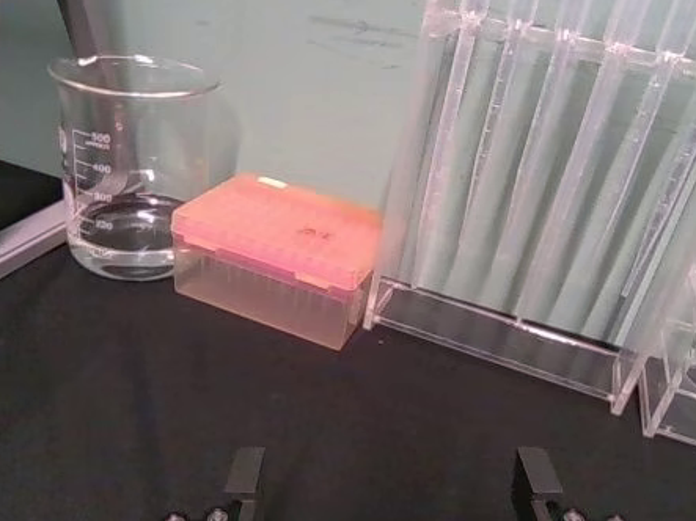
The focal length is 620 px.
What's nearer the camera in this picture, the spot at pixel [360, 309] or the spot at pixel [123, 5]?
the spot at pixel [360, 309]
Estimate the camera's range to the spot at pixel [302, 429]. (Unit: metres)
0.294 m
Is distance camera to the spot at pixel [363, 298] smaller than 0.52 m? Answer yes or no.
yes
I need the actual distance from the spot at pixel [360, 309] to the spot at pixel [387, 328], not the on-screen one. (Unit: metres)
0.025 m
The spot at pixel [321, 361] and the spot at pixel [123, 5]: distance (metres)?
0.276 m
